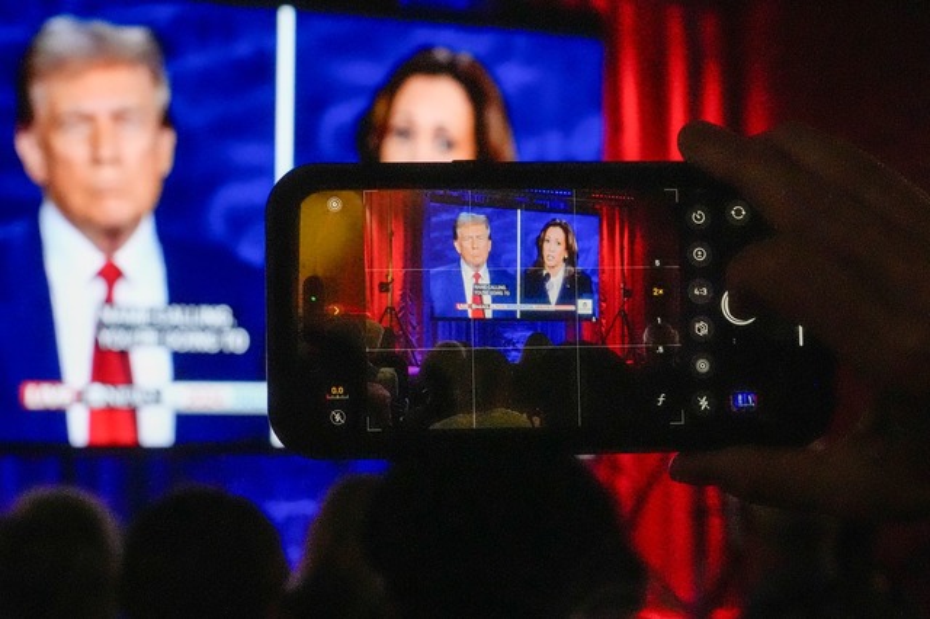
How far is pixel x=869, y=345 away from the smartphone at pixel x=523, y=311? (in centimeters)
roughly 10.0cm

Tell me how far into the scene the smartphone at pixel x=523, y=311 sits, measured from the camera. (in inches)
I'd estimate 15.0in.

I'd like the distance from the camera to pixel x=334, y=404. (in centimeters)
It's roughly 37.5cm from the lens.

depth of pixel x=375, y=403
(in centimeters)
37.5cm.

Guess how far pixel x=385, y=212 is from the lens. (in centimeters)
Pixel x=385, y=212 sits about 37.9cm away.

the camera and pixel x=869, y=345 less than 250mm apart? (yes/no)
No.

